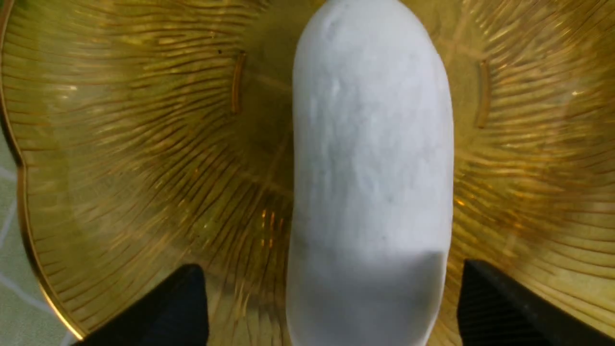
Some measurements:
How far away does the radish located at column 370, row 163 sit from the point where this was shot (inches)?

4.9 in

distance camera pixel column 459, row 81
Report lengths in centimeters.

17.5 cm

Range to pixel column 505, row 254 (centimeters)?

16.4 cm

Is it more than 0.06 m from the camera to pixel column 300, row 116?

yes

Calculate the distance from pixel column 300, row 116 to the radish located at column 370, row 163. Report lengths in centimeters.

2.7 cm

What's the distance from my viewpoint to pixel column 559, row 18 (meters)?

0.173 m

